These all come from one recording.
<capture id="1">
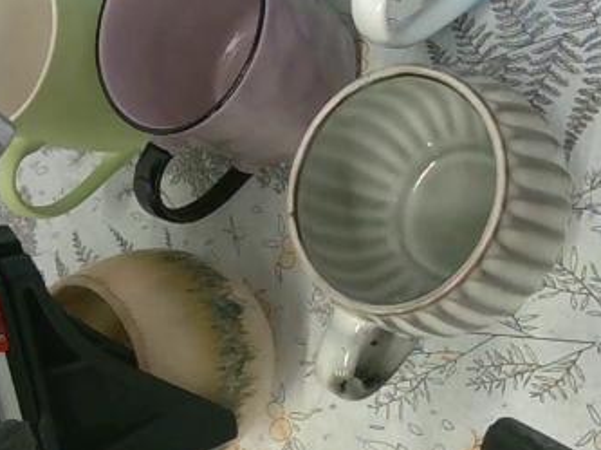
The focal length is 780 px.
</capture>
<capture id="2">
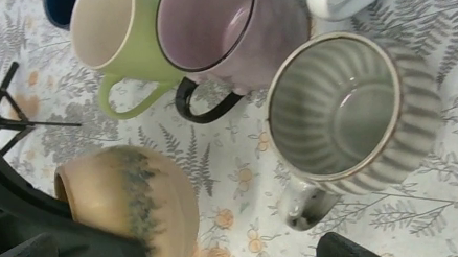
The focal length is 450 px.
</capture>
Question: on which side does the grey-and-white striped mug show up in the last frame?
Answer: right

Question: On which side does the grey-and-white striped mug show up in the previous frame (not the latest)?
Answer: right

